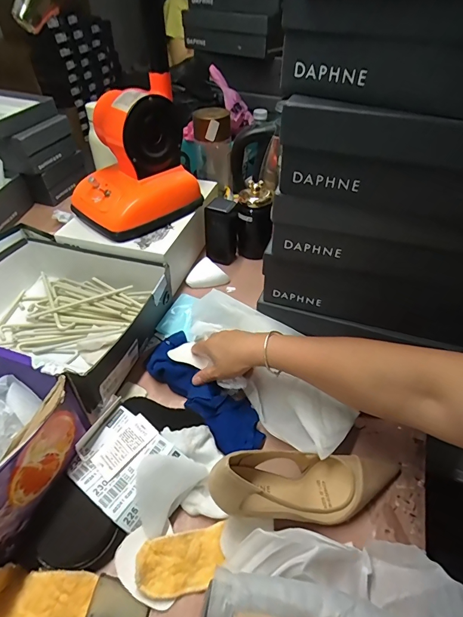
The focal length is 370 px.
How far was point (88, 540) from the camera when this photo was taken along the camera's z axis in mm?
426

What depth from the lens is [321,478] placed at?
1.534ft

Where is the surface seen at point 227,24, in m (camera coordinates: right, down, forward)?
(-0.010, -0.740, 0.971)

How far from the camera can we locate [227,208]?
720mm

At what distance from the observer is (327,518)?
0.426m

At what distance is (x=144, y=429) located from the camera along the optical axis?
47.7cm

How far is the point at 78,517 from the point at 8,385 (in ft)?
0.587

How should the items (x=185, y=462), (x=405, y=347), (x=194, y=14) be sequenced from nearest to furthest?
(x=405, y=347) → (x=185, y=462) → (x=194, y=14)

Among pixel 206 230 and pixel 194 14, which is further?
pixel 194 14

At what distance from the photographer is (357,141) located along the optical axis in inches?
14.44

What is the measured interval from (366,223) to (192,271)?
0.407 metres

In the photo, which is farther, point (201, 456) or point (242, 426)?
point (242, 426)

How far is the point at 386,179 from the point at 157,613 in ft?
1.647

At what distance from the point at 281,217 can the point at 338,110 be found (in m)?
0.135

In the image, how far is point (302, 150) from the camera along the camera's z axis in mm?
394

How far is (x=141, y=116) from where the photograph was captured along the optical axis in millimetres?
613

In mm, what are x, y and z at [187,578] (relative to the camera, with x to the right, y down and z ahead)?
(-47, 288, 398)

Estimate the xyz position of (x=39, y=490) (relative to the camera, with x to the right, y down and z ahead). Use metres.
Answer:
(-0.218, 0.207, 0.423)

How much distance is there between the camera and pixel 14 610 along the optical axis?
37.2 cm

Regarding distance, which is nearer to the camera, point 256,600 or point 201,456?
point 256,600

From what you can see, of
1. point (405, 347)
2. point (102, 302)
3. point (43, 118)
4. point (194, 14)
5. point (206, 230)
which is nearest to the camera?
point (405, 347)

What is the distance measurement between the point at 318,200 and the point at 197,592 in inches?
17.61

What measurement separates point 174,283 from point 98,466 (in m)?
0.340
